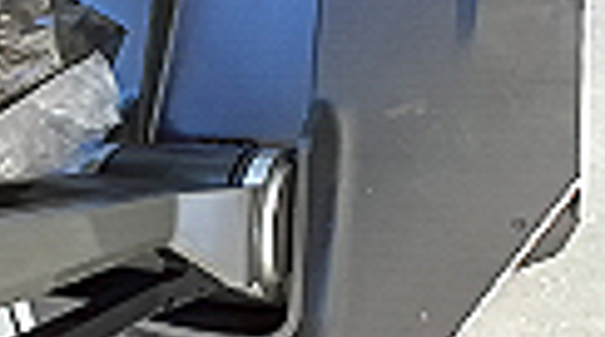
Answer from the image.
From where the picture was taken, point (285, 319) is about 42 centimetres away.
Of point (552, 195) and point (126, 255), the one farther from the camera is point (552, 195).
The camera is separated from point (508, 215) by 45 centimetres.
